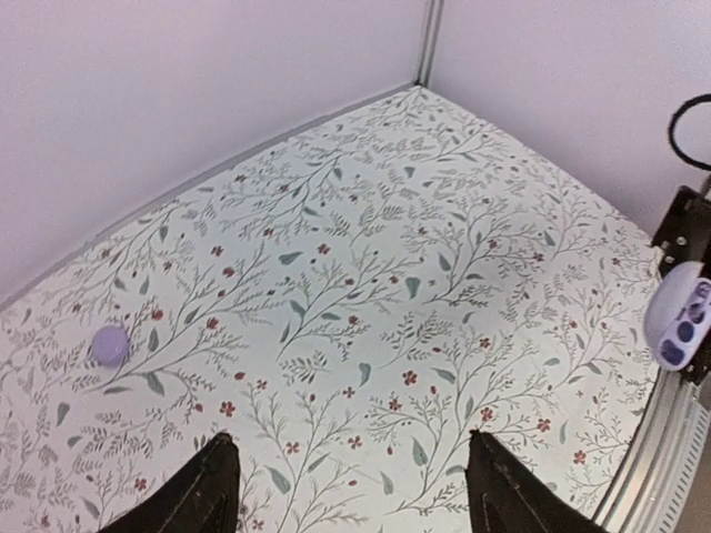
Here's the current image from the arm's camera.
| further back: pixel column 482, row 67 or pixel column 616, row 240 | pixel column 482, row 67 |
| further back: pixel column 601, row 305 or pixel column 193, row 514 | pixel column 601, row 305 |
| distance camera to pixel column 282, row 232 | 51 centimetres |
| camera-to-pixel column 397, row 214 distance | 55 centimetres |
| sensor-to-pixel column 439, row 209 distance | 56 centimetres |
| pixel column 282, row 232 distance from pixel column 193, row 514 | 46 centimetres |
